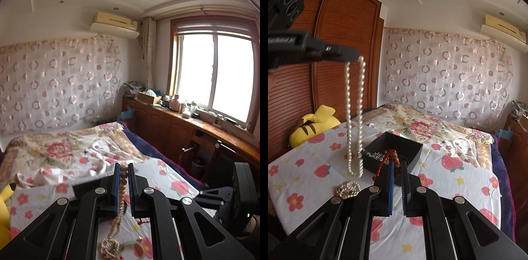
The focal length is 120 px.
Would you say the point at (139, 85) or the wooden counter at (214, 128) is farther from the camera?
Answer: The point at (139, 85)
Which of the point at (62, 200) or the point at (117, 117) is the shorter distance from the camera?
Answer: The point at (62, 200)
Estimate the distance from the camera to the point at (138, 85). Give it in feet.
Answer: 7.5 ft
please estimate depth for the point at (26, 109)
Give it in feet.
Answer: 4.6 ft
